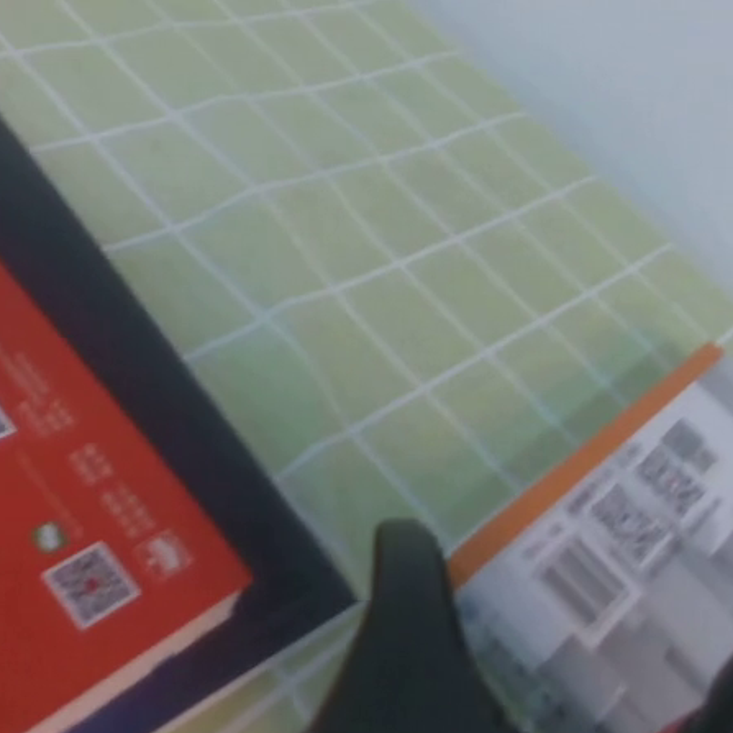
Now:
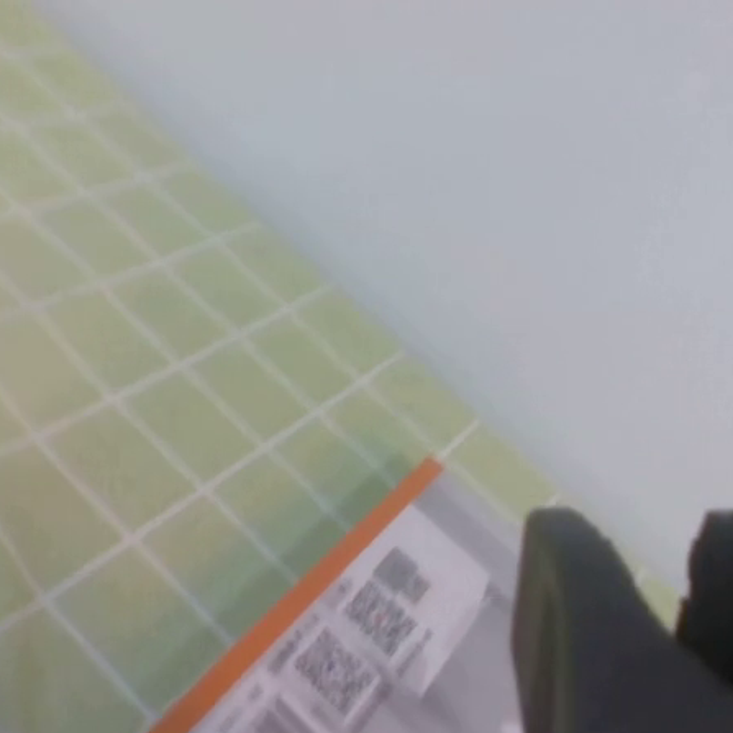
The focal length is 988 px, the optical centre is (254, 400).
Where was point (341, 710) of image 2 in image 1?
[637, 557]
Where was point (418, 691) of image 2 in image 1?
[709, 550]
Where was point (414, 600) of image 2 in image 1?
[702, 470]
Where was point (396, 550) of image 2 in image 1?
[682, 422]
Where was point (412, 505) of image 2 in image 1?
[695, 384]
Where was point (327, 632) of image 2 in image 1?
[619, 487]
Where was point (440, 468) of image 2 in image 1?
[720, 353]
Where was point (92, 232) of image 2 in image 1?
[371, 112]
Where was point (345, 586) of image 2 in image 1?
[634, 449]
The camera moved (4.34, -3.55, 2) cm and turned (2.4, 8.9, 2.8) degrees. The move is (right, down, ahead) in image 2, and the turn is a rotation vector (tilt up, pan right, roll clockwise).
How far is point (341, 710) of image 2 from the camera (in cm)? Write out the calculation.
In image 1: (637, 557)
Lens distortion: small
Without the rotation = (637, 557) rotated by (-2.4, -8.9, -2.8) degrees = (479, 577)
Parallax in x = 479 - 341 = 138 px
Pixels from centre = 479 - 254 = 225 px
Depth = (focal length * move right - pixels from centre * move ahead) / parallax = (988 * 4.34 - 225 * 2) / 138 = (4287.92 - 450) / 138 = 3837.92 / 138 = 27.8 cm
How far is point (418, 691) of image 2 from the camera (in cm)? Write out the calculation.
In image 1: (709, 550)
Lens distortion: small
Without the rotation = (709, 550) rotated by (-2.4, -8.9, -2.8) degrees = (544, 565)
Parallax in x = 544 - 418 = 126 px
Pixels from centre = 544 - 254 = 290 px
Depth = (focal length * move right - pixels from centre * move ahead) / parallax = (988 * 4.34 - 290 * 2) / 126 = (4287.92 - 580) / 126 = 3707.92 / 126 = 29.4 cm
